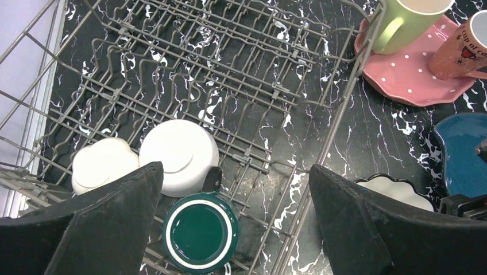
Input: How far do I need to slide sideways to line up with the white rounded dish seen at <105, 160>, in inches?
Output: 6.8 in to the left
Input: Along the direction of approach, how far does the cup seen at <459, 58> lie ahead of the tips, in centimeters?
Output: ~23.3 cm
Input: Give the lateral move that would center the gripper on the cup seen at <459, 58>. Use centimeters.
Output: 31.8 cm to the right
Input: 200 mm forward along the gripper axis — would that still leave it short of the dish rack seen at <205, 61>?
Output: yes
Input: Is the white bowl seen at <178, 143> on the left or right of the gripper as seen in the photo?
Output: left
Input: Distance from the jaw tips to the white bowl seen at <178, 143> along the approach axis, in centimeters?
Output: ~11.6 cm
